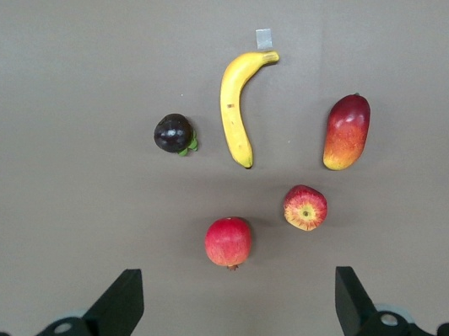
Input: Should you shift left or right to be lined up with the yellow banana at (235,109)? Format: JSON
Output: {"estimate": "left"}
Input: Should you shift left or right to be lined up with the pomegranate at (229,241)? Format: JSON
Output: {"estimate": "left"}
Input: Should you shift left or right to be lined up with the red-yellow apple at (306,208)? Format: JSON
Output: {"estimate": "right"}
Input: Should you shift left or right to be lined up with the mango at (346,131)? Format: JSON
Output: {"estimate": "right"}
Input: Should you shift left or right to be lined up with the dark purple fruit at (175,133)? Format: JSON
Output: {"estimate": "left"}
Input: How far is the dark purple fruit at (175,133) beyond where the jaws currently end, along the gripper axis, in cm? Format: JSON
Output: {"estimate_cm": 33.7}
